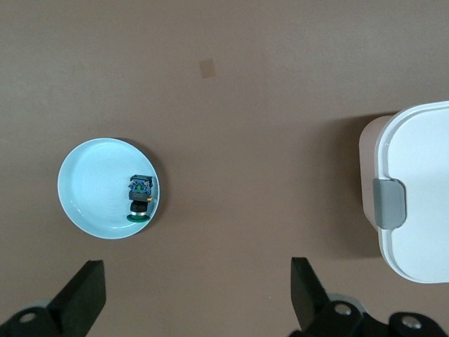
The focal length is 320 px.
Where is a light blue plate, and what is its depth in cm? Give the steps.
Location: (97, 170)
Edges: (58, 188), (159, 188)
Span in the image = 159 − 58 = 101 px
Real span ≈ 18.3 cm
Depth = focal length × real span ÷ span in the image = 320 × 18.3 ÷ 101 = 58.0 cm
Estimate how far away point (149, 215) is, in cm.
56.1
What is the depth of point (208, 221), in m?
0.573
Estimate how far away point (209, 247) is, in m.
0.580
